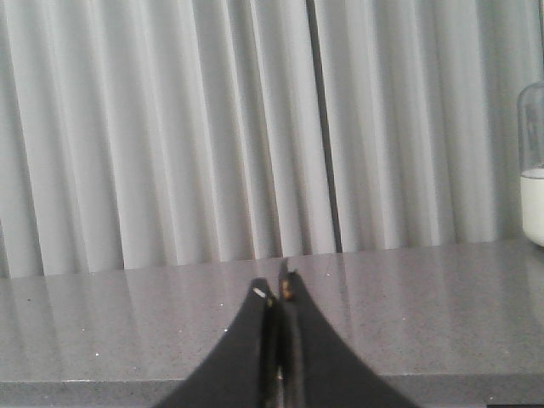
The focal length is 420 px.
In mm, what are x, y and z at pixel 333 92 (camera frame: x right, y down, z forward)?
(169, -268, 1103)

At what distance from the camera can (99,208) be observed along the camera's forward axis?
1.238 m

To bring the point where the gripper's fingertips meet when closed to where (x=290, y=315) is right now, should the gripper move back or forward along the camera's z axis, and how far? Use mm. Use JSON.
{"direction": "back", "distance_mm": 23}

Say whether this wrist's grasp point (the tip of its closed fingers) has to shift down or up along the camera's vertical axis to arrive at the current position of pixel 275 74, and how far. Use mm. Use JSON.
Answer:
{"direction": "up", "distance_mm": 348}

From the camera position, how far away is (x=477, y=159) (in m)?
1.071

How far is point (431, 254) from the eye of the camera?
103.2 cm

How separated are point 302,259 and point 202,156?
0.396 m

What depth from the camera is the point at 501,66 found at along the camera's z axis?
1.043 m

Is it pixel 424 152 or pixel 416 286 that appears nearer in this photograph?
pixel 416 286

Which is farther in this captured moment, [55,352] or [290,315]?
[55,352]

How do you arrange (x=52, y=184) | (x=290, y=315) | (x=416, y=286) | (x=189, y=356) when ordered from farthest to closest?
1. (x=52, y=184)
2. (x=416, y=286)
3. (x=189, y=356)
4. (x=290, y=315)

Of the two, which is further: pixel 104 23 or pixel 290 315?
pixel 104 23

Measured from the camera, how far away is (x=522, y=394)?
1.609 ft

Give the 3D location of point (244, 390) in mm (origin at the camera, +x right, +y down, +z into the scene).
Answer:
(-4, 30, 65)

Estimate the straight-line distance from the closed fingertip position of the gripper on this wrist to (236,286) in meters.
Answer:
0.880

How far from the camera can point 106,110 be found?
1.178m

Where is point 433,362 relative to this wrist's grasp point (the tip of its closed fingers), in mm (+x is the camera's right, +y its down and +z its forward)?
(206, 182, 421)

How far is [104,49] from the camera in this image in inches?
45.39

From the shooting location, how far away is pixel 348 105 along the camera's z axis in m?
1.110

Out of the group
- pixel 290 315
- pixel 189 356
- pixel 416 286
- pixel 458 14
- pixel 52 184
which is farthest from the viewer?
pixel 52 184

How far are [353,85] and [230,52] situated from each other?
1.095 feet

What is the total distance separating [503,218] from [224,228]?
0.739 m

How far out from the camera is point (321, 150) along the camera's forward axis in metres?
1.127

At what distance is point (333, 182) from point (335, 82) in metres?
0.268

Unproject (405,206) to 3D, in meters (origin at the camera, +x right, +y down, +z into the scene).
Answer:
(0.369, 0.035, 1.142)

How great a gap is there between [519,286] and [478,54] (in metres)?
0.564

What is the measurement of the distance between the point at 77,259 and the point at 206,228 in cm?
43.3
